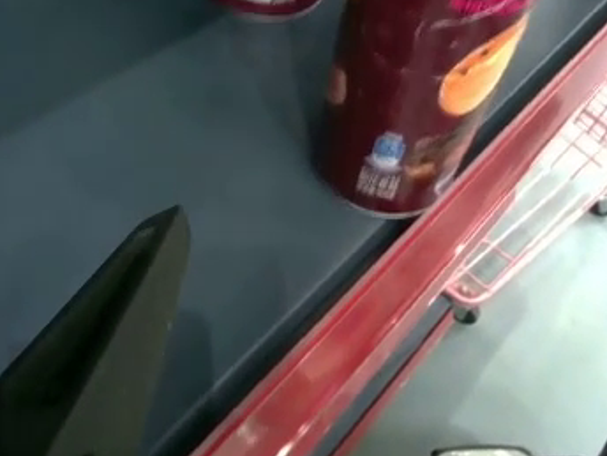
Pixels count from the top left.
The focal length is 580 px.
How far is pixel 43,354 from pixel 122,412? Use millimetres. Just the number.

16

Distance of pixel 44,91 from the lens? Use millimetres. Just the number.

271

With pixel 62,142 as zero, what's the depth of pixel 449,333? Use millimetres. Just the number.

978

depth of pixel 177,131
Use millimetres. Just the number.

266

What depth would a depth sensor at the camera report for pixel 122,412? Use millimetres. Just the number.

95

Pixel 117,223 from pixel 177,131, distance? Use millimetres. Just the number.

52

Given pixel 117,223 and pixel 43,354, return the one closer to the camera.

pixel 43,354

